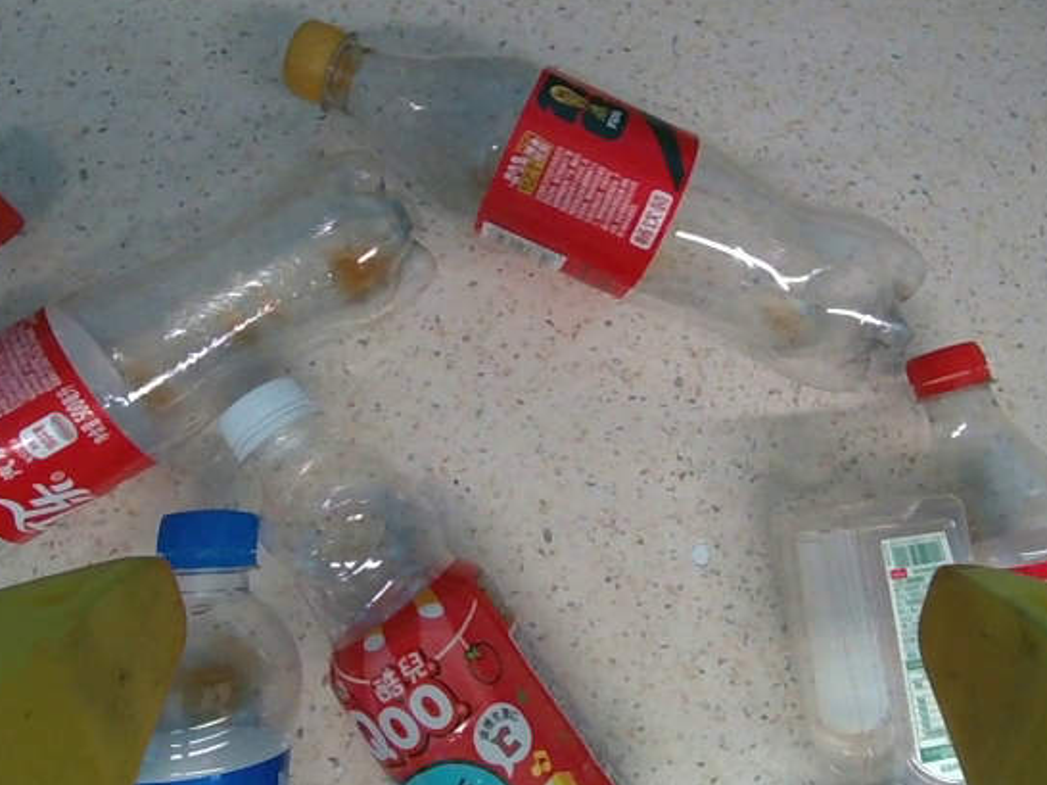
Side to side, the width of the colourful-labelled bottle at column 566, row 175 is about 6.6 centimeters.
